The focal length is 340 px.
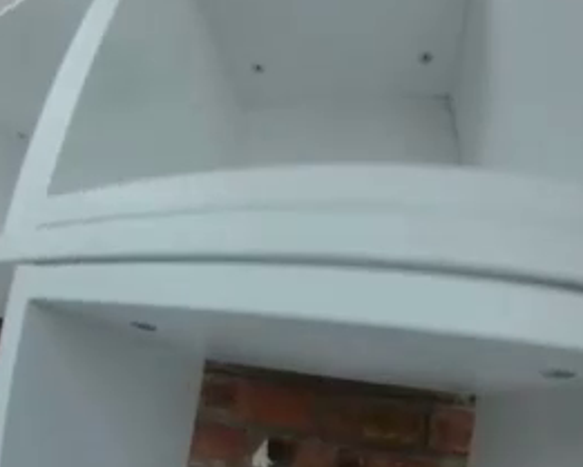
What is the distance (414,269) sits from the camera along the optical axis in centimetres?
10.7

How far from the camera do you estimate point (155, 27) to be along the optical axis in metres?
0.251

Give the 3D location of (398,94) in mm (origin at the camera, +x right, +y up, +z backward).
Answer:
(139, 177, -457)

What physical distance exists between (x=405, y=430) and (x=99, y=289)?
0.373 metres

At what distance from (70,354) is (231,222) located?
0.112 m

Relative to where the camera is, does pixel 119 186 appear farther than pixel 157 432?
No

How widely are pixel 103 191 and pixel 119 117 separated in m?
0.092

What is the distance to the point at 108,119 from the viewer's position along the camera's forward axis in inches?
7.50

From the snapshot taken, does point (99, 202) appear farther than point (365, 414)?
No

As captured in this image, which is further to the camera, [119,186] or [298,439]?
[298,439]

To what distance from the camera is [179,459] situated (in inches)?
10.13

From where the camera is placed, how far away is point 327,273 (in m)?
0.106

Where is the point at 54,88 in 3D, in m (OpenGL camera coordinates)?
(-0.134, 0.099, -0.178)

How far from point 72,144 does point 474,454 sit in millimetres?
405

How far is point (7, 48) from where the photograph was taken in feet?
1.156

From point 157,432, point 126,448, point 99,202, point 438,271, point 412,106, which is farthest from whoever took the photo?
point 412,106

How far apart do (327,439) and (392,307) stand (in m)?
0.334

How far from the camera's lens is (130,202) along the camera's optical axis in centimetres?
12.8

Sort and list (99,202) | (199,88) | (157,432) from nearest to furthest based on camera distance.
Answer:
(99,202), (157,432), (199,88)

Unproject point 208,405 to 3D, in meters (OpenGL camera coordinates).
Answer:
(-0.097, -0.215, -0.385)

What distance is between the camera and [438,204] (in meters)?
0.112

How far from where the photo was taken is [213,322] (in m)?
0.128

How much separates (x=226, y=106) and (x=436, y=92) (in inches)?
10.15
